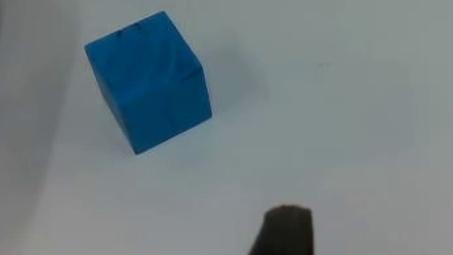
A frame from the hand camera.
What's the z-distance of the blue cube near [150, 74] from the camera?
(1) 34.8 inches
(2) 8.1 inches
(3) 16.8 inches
3
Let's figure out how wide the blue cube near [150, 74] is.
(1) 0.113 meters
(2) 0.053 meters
2
